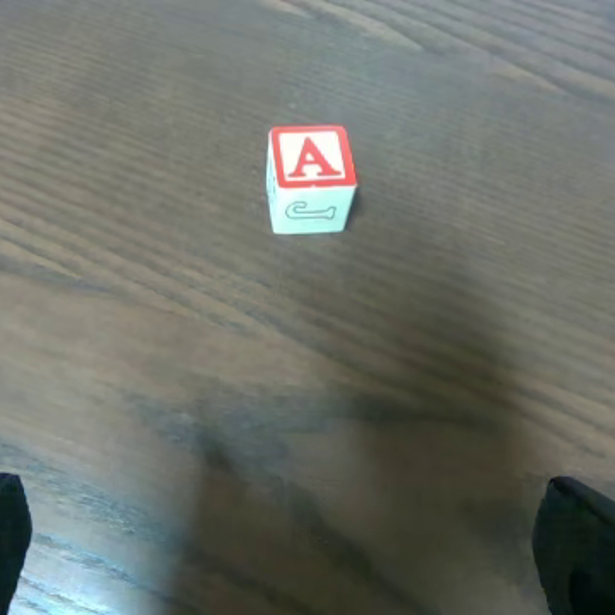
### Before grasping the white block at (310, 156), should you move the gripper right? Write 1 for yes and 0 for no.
1

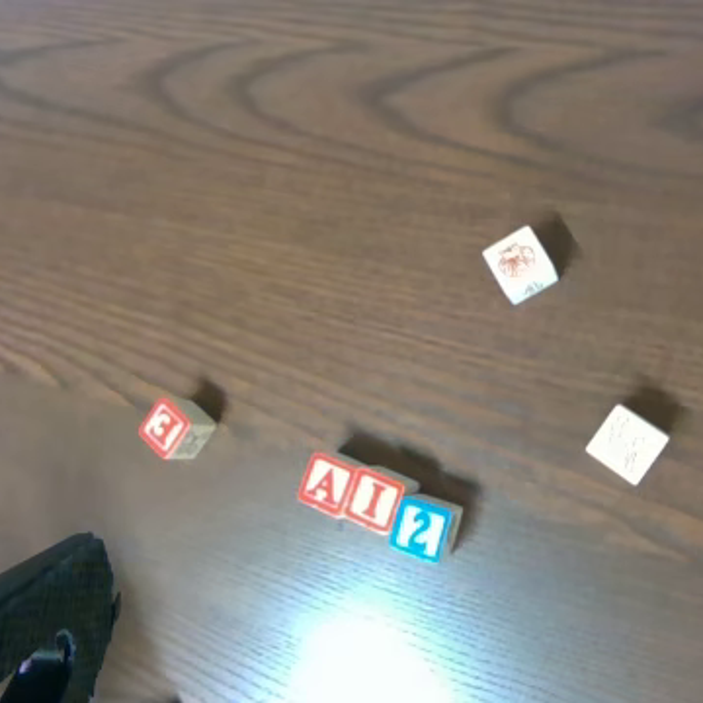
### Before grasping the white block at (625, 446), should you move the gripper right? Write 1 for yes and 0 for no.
1

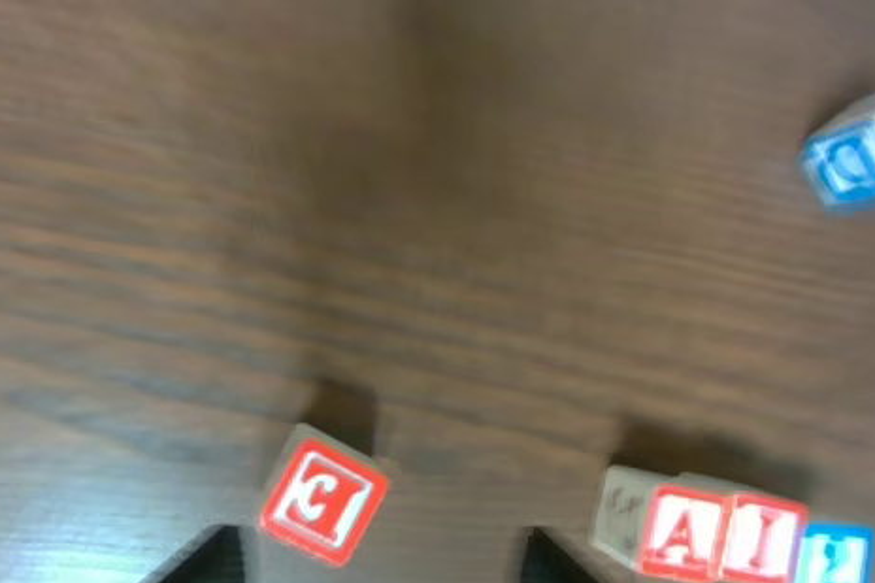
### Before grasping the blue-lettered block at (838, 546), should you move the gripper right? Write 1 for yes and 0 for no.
1

